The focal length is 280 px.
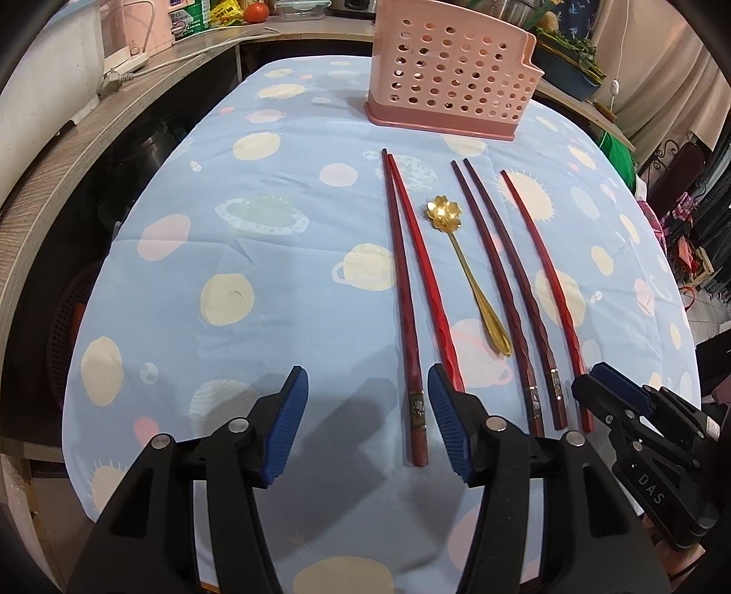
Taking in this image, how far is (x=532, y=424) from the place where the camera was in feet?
0.433

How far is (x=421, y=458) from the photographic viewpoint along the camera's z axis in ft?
0.400

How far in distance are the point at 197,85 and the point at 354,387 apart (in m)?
0.625

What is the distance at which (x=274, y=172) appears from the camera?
0.663 feet

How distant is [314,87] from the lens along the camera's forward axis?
29.1cm

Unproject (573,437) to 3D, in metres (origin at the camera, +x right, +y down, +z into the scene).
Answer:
(0.064, 0.043, 0.061)

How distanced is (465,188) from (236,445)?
23.2 cm

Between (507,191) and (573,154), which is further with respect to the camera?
(573,154)

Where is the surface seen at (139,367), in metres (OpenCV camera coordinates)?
(-0.137, 0.043, 0.125)

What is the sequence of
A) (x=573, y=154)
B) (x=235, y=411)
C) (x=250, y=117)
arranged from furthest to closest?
(x=573, y=154), (x=250, y=117), (x=235, y=411)

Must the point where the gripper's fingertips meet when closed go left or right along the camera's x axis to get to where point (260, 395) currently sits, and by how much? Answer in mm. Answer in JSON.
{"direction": "left", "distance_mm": 54}

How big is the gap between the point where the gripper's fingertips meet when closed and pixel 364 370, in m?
0.012

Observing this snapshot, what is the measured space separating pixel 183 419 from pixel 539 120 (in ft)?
1.909

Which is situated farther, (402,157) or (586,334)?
(402,157)

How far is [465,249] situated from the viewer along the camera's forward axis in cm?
18.6

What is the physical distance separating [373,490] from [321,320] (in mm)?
95

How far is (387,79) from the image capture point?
0.681ft

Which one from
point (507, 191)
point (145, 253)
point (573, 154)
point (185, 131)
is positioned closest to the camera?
point (145, 253)

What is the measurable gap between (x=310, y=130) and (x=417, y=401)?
249 millimetres

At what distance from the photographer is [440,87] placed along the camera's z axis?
212 millimetres

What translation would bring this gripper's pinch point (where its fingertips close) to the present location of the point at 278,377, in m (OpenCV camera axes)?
(-0.045, 0.007, 0.005)

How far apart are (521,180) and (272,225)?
0.777ft

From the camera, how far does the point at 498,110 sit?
0.779ft

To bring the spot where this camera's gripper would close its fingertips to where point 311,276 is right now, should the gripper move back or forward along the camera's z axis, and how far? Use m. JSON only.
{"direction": "forward", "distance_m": 0.033}

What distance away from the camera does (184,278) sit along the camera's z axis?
0.154m

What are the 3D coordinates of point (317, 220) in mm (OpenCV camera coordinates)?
(-33, -51, 183)

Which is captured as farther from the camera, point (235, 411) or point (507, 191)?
point (507, 191)
